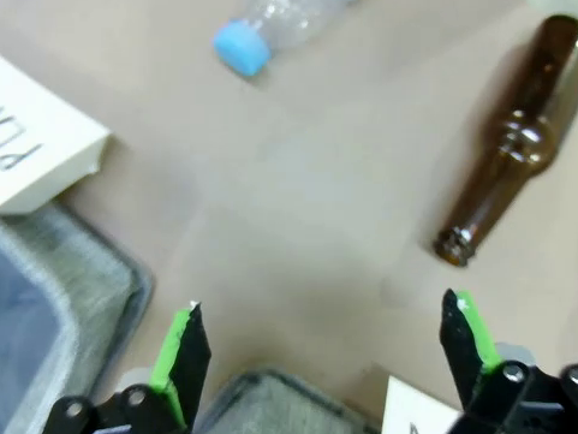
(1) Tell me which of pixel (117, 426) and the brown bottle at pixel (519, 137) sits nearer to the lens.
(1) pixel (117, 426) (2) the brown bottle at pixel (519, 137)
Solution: (1) pixel (117, 426)
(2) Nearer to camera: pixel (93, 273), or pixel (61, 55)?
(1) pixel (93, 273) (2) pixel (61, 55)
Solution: (1) pixel (93, 273)
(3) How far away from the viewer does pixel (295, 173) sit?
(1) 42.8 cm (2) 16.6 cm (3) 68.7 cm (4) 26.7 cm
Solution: (4) 26.7 cm
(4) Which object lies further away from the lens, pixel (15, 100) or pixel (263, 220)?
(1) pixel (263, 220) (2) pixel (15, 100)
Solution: (1) pixel (263, 220)
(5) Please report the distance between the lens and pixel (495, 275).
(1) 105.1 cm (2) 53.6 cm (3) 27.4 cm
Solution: (3) 27.4 cm
